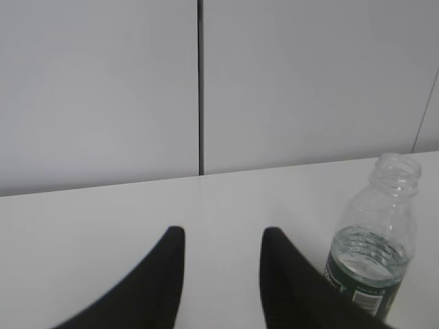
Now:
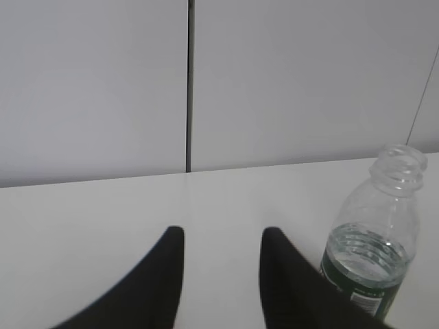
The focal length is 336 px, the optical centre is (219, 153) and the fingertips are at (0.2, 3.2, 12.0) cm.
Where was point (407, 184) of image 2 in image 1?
[403, 192]
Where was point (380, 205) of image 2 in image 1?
[379, 210]
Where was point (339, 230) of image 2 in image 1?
[343, 232]
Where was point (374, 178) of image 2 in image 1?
[373, 186]
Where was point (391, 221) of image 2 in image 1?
[390, 224]
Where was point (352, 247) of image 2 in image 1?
[357, 248]
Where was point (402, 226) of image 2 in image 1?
[400, 228]
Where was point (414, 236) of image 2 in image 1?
[412, 238]
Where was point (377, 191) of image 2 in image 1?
[376, 197]
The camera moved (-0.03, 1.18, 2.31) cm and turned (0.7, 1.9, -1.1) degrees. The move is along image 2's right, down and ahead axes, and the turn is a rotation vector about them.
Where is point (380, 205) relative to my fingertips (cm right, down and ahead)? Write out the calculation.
Same point in image 1: (379, 210)
Lens distortion: small
With the camera's turn undone = (379, 210) rotated by (-0.7, -1.9, 1.1) degrees = (365, 216)
Shift in x = 365 - 380 = -15 px
Pixels from centre = 365 - 219 = 146 px
Depth = (focal length × move right - pixels from centre × move ahead) / shift = (336 × (-0.03) - 146 × 2.31) / (-15) = (-10.08 - 337.26) / (-15) = -347.34 / (-15) = 23.2 cm
Right of the camera ≈ 10.9 cm
Down from the camera ≈ 3.6 cm
Offset = (right, down, depth) - fingertips = (10.9, 3.6, 23.2) - (0.2, 3.2, 12.0) = (10.7, 0.4, 11.2) cm
Between the fingers? no
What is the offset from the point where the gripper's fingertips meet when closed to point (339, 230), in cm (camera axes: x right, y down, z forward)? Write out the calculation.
Same point in image 1: (343, 232)
Lens distortion: small
With the camera's turn undone = (343, 232) rotated by (-0.7, -1.9, 1.1) degrees = (329, 238)
Shift in x = 329 - 339 = -10 px
Pixels from centre = 329 - 219 = 110 px
Depth = (focal length × move right - pixels from centre × move ahead) / shift = (336 × (-0.03) - 110 × 2.31) / (-10) = (-10.08 - 254.1) / (-10) = -264.18 / (-10) = 26.4 cm
Right of the camera = (x - centre x) × depth / focal length = (339 - 219) × 26.4 / 336 = 9.4 cm
Down from the camera = (y - centre y) × depth / focal length = (230 - 153) × 26.4 / 336 = 6.0 cm
Offset = (right, down, depth) - fingertips = (9.4, 6.0, 26.4) - (0.2, 3.2, 12.0) = (9.2, 2.8, 14.4) cm
Between the fingers? no
